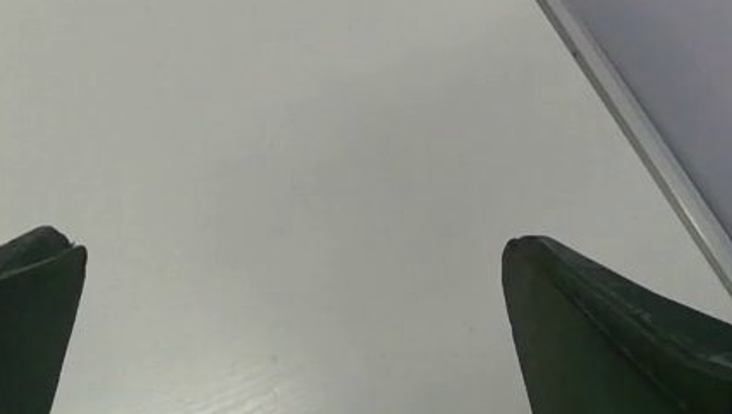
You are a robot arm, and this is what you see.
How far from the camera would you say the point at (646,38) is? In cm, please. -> The camera is 49.5 cm from the point at (646,38).
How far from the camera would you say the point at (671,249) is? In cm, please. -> The camera is 47.5 cm from the point at (671,249).
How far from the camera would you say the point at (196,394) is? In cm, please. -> The camera is 44.3 cm from the point at (196,394).
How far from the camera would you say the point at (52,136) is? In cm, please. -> The camera is 49.3 cm from the point at (52,136).
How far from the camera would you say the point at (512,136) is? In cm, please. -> The camera is 49.8 cm from the point at (512,136).
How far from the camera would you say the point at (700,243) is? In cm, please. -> The camera is 47.9 cm from the point at (700,243).
